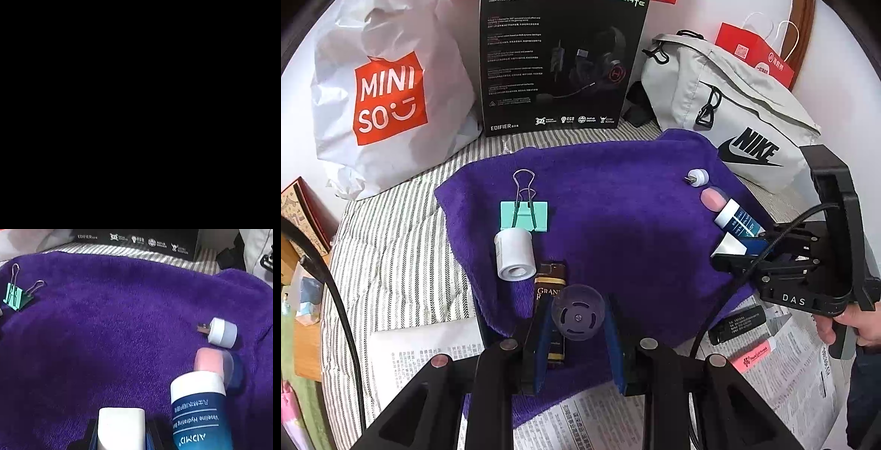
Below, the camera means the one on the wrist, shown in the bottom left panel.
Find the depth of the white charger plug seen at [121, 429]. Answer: ~95 millimeters.
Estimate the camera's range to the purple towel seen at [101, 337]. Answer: ~170 millimeters.
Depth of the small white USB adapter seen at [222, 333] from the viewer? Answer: ~151 millimeters.
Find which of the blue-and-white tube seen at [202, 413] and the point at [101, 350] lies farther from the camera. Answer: The point at [101, 350].
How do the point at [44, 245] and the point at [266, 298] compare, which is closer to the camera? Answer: The point at [266, 298].
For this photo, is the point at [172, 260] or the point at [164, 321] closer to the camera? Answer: The point at [164, 321].
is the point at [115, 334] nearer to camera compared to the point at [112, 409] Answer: No.
